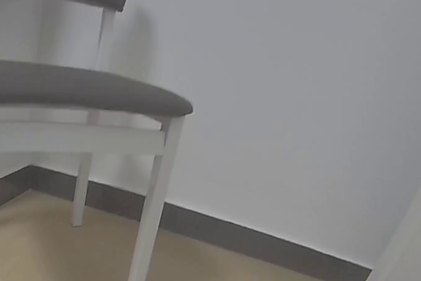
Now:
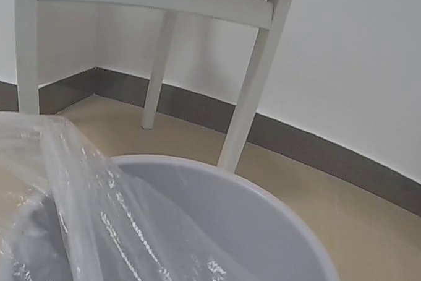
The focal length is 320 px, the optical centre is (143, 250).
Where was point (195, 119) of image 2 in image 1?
[123, 212]
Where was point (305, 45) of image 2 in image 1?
[218, 142]
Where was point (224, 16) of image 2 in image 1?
[118, 151]
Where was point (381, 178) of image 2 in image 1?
[299, 256]
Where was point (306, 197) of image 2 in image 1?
out of view
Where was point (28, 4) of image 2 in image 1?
out of view
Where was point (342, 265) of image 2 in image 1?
out of view
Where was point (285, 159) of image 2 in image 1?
[207, 247]
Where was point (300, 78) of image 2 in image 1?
[215, 172]
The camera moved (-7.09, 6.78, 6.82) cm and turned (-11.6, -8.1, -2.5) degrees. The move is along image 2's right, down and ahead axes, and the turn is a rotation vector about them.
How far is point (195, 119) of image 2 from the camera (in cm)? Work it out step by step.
Same point in image 1: (123, 212)
Lens distortion: too large to triangulate
Estimated depth ≈ 91.8 cm
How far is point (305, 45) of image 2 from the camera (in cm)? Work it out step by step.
Same point in image 1: (218, 142)
Lens distortion: too large to triangulate
Estimated depth ≈ 66.9 cm
